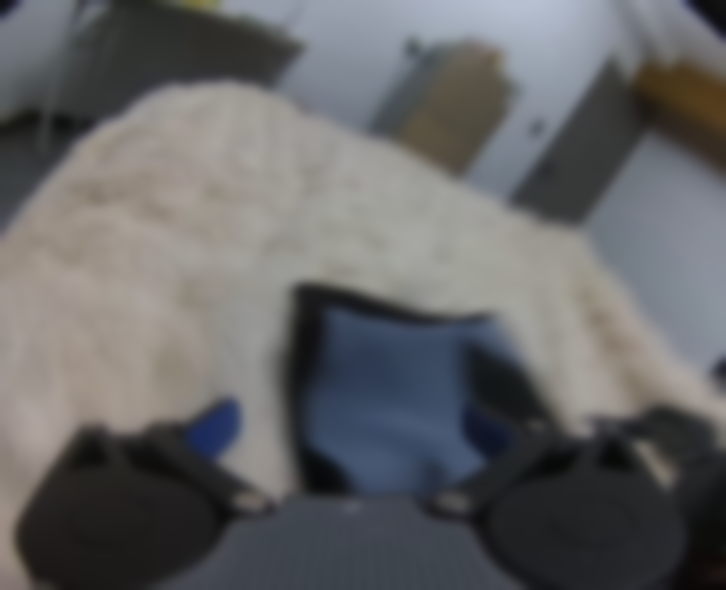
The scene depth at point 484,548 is 4.9 cm.
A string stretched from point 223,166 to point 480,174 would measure 185.7 cm.
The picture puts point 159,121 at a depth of 25.5 cm.
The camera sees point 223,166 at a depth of 26.7 cm.
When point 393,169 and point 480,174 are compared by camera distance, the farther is point 480,174.
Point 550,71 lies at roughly 129.3 cm from the camera.
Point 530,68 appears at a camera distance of 129.3 cm.
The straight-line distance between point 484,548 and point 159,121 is 38.4 cm.
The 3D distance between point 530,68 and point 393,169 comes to 168.7 cm.
